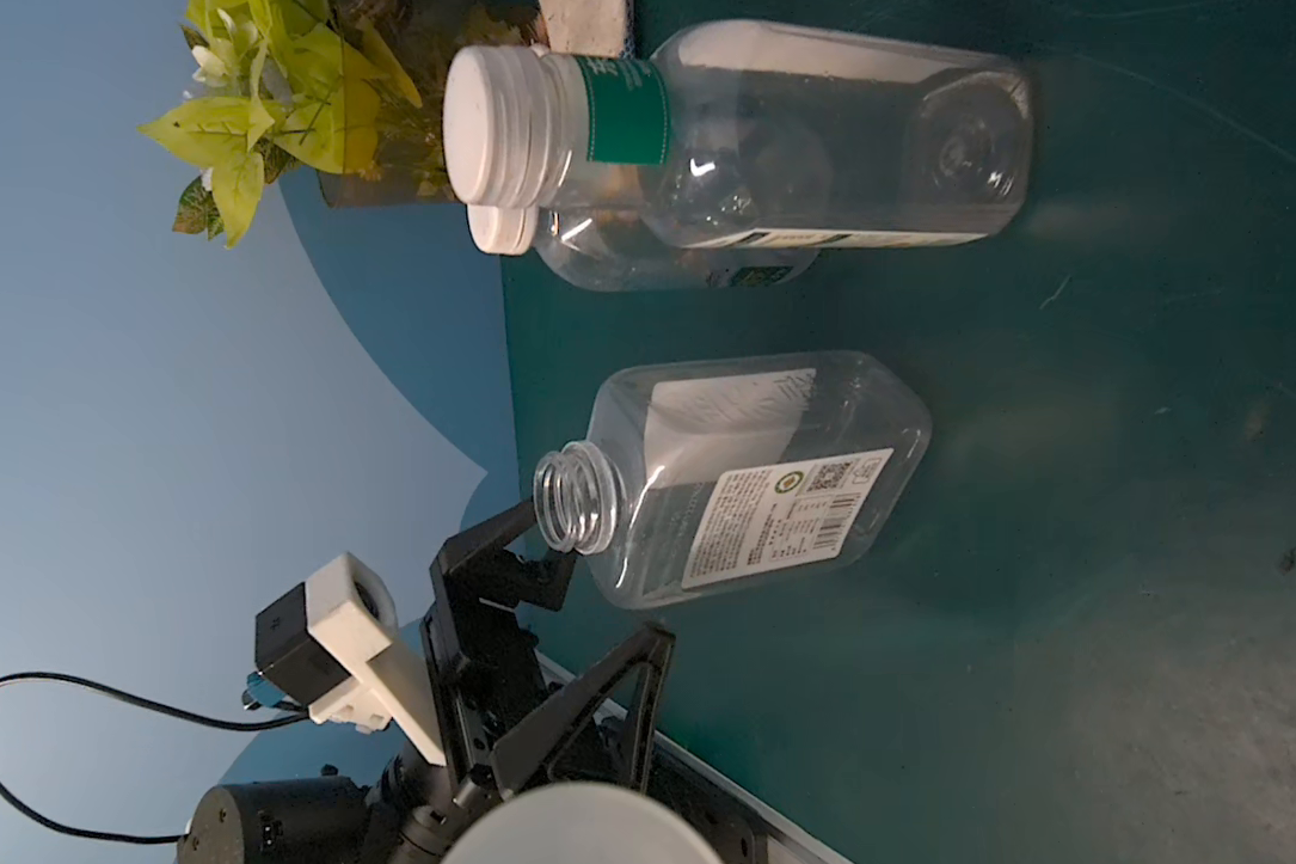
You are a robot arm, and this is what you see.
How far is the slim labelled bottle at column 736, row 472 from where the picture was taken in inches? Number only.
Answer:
12.1
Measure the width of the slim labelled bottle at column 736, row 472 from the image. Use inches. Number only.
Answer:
3.9
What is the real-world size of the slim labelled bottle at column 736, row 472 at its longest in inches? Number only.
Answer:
6.6
